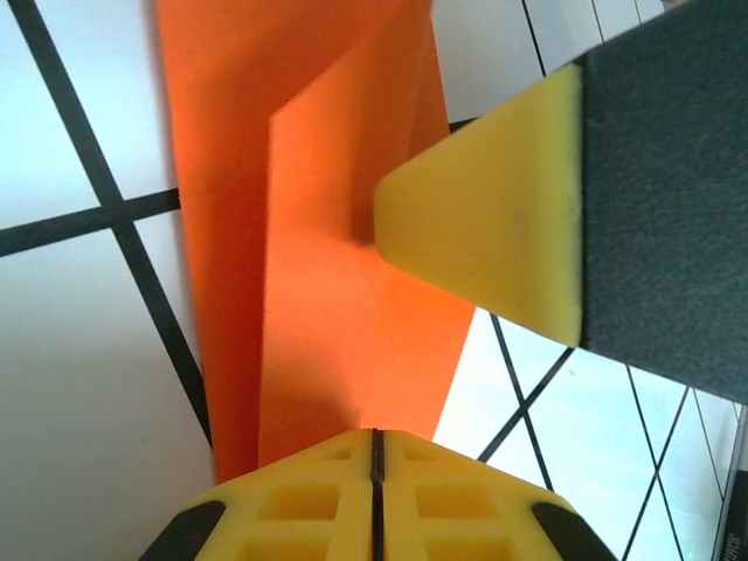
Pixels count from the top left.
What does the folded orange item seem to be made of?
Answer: Paper or thin card
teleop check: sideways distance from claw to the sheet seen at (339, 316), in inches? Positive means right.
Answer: -0.3
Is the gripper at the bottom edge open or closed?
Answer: The gripper is closed, with its two fingers touching.
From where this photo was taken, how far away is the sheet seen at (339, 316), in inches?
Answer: 3.9
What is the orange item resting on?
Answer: The orange item is on a white surface with black lines.
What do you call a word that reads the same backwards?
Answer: A palindrome
